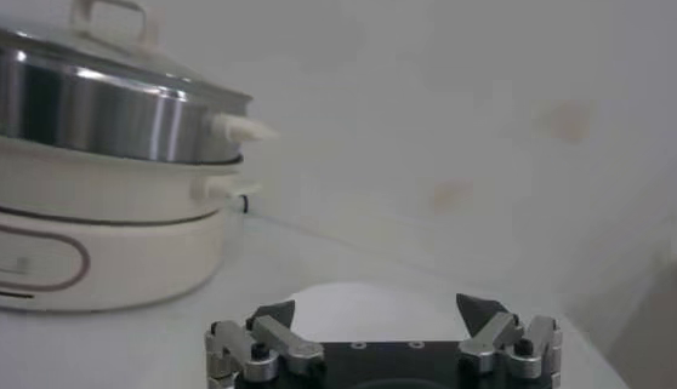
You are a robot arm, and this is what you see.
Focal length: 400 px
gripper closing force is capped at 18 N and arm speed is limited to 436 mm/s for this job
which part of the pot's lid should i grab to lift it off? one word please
handle
Give the range difference of the plate at pixel (370, 301) relative to point (141, 213). Use cm. Round it.
Roughly 13 cm
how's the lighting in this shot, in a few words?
dim and a bit grey
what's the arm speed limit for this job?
436 mm/s
Need to know the nearer one: point (388, 18) or the steamer at pixel (91, 177).
The steamer at pixel (91, 177)
How far does the camera sit from point (56, 195), in cm? Round it.
Roughly 33 cm
What's the z-distance of point (573, 13) from the camera, in cm? Round it.
Roughly 64 cm
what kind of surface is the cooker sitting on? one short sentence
it's sitting on a plain white surface next to a wall.
